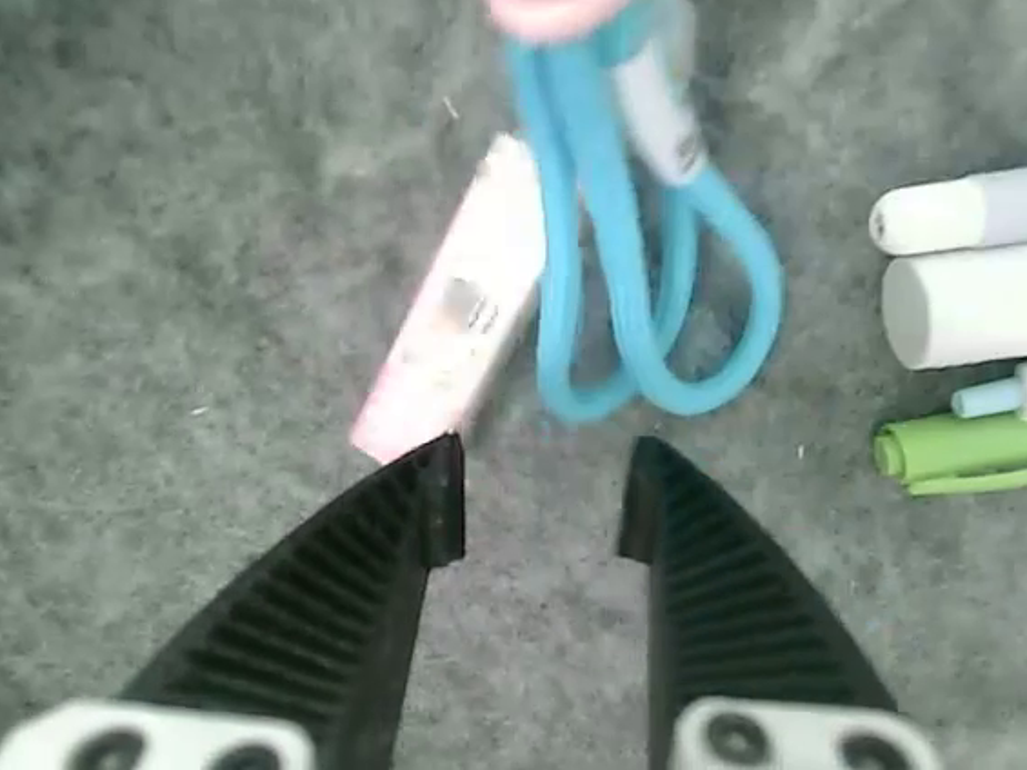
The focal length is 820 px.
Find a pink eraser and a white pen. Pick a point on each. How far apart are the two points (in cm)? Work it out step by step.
Pink eraser: at (457, 324), depth ≈ 14.4 cm
White pen: at (991, 204), depth ≈ 13.4 cm
Difference across the image ≈ 9.0 cm
Depth difference = 14.4 - 13.4 = 1.0 cm
Distance = sqrt(difference across the image^2 + depth difference^2) = sqrt(9.0^2 + 1.0^2) = 9.1 cm
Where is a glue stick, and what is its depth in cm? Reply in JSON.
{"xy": [991, 302], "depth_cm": 13.4}
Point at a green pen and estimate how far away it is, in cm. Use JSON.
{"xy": [991, 449], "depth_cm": 14.9}
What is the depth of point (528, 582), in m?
0.170
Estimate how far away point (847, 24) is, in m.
0.133
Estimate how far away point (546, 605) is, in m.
0.172
